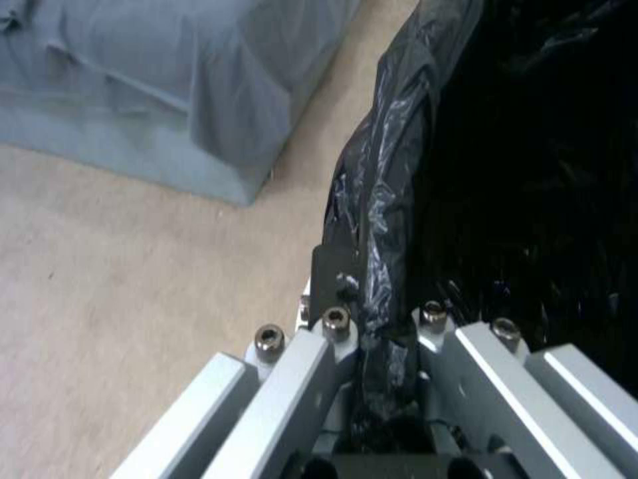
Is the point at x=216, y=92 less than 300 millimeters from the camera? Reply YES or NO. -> NO
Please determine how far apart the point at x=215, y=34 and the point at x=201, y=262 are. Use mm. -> I get 311 millimeters.
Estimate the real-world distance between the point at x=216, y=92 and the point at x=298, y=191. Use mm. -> Just about 235 millimeters.
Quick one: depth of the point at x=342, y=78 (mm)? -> 857 millimeters.
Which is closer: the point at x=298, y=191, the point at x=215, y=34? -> The point at x=215, y=34 is closer.
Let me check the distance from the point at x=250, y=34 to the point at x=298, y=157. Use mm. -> About 266 millimeters, straight-line.
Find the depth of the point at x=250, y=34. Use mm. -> It's 485 millimeters away.
